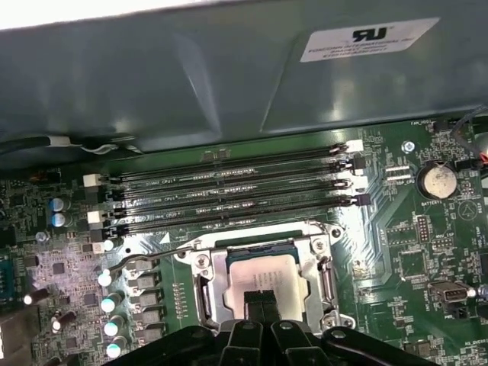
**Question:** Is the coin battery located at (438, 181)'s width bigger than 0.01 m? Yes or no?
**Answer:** Yes

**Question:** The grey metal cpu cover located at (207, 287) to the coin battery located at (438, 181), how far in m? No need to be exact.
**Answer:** 0.15

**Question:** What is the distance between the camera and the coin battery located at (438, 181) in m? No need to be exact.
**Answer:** 0.18

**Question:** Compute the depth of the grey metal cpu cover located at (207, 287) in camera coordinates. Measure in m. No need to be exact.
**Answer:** 0.18

